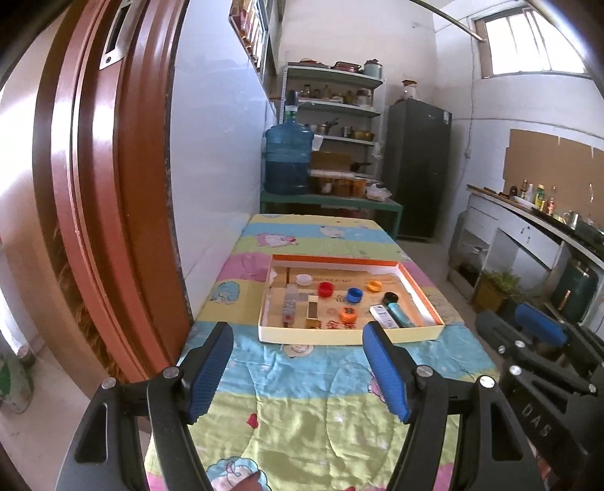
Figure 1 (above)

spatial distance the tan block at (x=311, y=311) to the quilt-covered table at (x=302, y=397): 145 millimetres
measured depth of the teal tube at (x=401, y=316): 373 millimetres
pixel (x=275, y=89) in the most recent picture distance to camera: 1931 millimetres
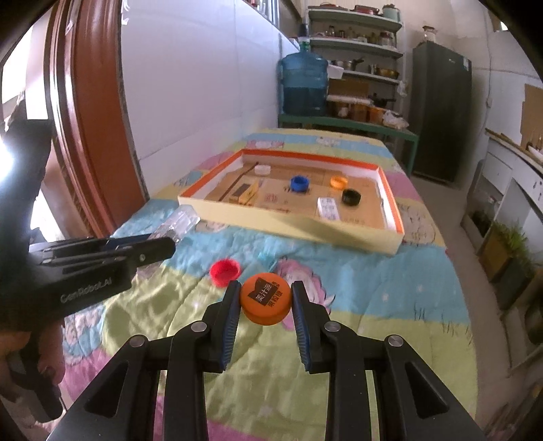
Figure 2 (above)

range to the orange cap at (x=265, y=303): 105 millimetres
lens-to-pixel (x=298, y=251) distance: 232 millimetres
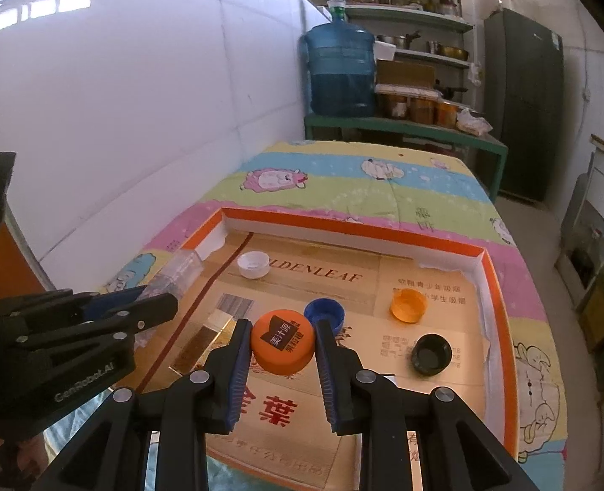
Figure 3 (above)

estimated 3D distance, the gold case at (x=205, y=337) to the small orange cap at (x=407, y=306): 161 millimetres
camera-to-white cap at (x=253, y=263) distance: 245 millimetres
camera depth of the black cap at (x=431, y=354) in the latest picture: 161 millimetres
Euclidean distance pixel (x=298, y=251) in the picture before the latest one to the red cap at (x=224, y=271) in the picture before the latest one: 85 millimetres
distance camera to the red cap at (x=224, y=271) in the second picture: 207 millimetres
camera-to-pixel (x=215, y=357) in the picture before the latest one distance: 61 millimetres
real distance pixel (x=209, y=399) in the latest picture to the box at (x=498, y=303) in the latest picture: 222 millimetres
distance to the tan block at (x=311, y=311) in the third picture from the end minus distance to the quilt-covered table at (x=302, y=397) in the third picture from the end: 117 millimetres
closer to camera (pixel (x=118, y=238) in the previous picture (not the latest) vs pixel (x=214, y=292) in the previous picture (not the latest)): pixel (x=118, y=238) in the previous picture (not the latest)
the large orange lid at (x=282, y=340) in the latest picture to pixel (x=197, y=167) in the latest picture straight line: 386 millimetres
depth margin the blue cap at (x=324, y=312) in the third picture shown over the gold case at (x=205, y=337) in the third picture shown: 26 millimetres
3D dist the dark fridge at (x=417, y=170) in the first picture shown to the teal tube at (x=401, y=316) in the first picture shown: 2125 millimetres
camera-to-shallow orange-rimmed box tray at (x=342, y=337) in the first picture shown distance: 317 millimetres
